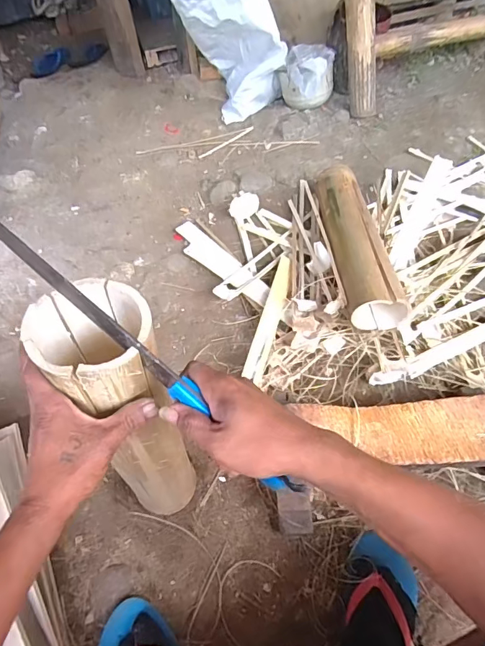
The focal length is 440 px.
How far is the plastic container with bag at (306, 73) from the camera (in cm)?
135.7
